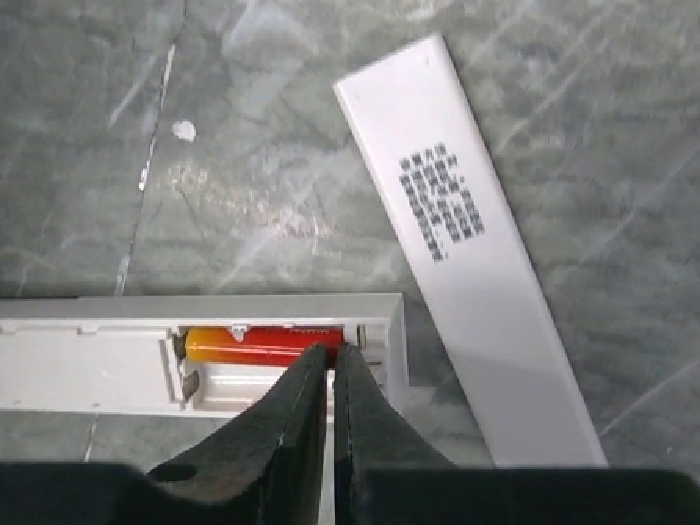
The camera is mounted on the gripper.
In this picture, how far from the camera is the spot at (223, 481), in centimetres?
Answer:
~7.0 centimetres
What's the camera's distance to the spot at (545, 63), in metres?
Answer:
~0.145 metres
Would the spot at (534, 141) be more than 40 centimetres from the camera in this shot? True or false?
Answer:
false
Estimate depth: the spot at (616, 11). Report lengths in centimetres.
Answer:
~13.9 centimetres
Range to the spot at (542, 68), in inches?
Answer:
~5.7 inches
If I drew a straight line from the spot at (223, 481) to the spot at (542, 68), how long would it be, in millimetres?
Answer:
~119 millimetres
